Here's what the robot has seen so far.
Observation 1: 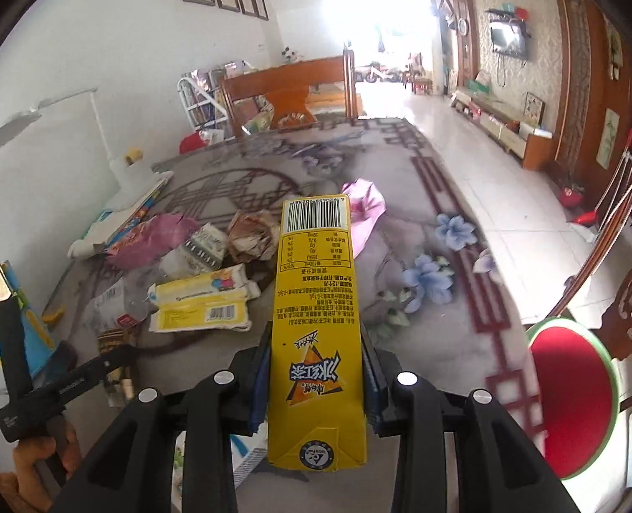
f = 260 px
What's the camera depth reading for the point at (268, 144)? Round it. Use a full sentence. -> The distance between the lens and the point at (268, 144) is 60 centimeters.
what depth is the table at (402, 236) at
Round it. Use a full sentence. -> Measured from the camera, the table at (402, 236) is 30 centimeters away.
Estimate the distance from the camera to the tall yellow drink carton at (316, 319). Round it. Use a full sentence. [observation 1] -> The picture puts the tall yellow drink carton at (316, 319) at a depth of 10 centimeters.
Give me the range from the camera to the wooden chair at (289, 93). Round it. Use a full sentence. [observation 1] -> The distance from the camera to the wooden chair at (289, 93) is 65 centimeters.
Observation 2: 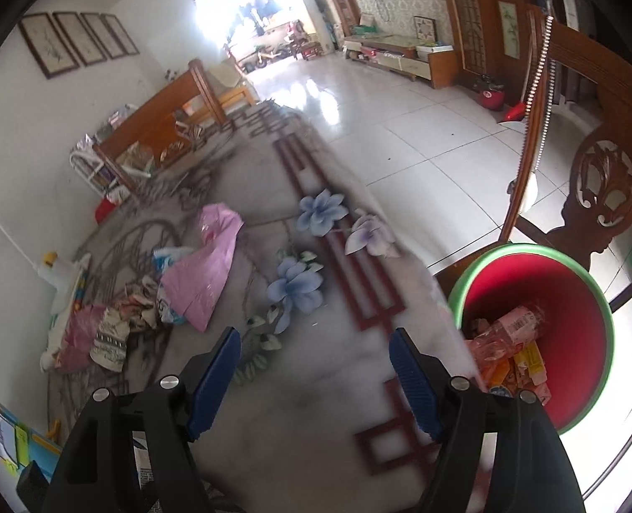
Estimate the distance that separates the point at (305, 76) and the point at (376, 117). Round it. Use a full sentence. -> The straight-line distance between the point at (305, 76) and the point at (376, 117) is 202 centimeters.
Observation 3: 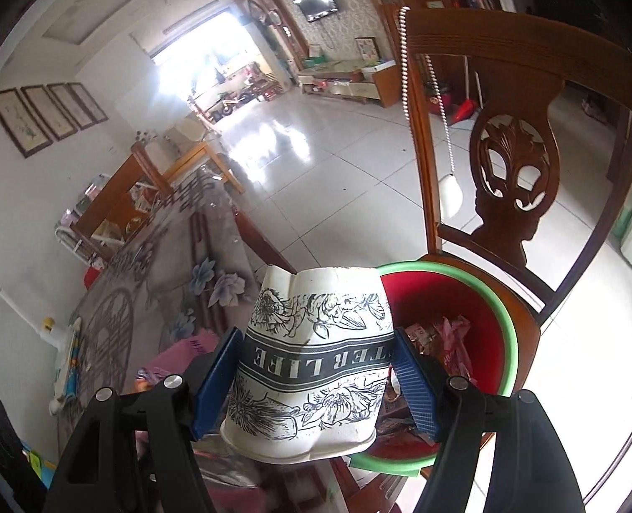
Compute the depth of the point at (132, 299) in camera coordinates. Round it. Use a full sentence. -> The point at (132, 299) lies at roughly 43 centimeters from the camera.
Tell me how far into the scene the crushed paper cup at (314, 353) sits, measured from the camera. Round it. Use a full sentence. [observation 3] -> The camera depth at the crushed paper cup at (314, 353) is 9 centimeters.
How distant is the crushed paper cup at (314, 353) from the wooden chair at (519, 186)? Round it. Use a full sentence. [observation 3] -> The distance of the wooden chair at (519, 186) from the crushed paper cup at (314, 353) is about 42 centimeters.
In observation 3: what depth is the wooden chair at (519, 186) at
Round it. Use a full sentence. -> The z-distance from the camera to the wooden chair at (519, 186) is 30 centimeters.
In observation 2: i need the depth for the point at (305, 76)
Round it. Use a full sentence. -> The point at (305, 76) lies at roughly 299 centimeters from the camera.
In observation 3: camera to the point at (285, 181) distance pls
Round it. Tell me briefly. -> The point at (285, 181) is at a depth of 193 centimeters.
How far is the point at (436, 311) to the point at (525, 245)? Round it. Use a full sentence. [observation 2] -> Taking depth into account, the point at (436, 311) and the point at (525, 245) are 19 centimeters apart.
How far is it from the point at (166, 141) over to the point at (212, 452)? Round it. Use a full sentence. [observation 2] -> From the point at (166, 141) to the point at (212, 452) it is 76 centimeters.
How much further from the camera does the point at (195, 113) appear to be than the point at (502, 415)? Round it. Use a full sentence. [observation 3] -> The depth of the point at (195, 113) exceeds that of the point at (502, 415) by 284 centimeters.
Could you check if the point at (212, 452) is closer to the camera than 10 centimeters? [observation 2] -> no
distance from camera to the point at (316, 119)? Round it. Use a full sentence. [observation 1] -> The point at (316, 119) lies at roughly 69 centimeters from the camera.
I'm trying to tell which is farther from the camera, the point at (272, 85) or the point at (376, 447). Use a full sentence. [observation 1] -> Between the point at (272, 85) and the point at (376, 447), the more distant from the lens is the point at (272, 85).
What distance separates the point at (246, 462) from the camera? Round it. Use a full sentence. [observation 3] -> Measured from the camera, the point at (246, 462) is 16 centimeters away.
